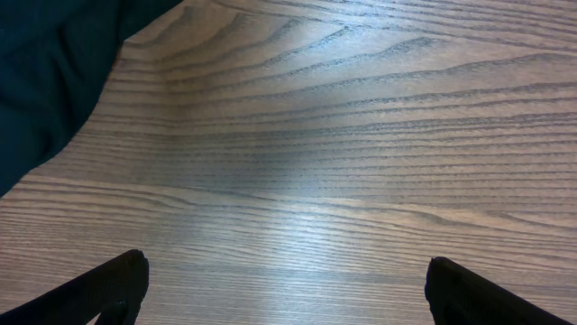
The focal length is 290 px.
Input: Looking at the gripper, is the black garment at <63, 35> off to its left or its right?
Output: From what I can see, left.
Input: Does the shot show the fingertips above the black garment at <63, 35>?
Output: No.
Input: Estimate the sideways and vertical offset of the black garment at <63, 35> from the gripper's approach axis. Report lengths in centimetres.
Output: You'd move 12.1cm to the left and 6.5cm up.
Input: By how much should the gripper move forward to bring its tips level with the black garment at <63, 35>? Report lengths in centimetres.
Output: The black garment at <63, 35>: 9.9cm.
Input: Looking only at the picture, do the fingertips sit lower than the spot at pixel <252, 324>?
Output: No.
